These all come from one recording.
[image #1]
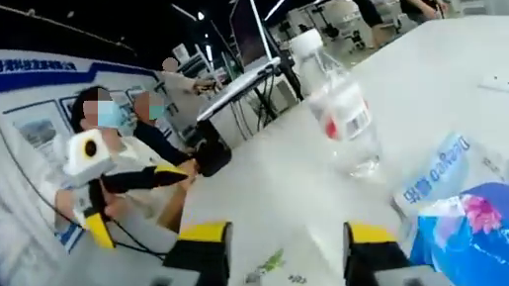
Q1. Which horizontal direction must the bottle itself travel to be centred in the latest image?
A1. left

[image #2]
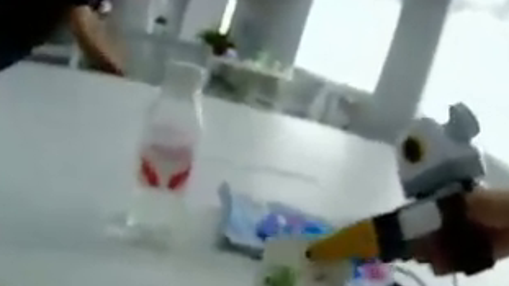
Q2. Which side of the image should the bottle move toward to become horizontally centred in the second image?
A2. right

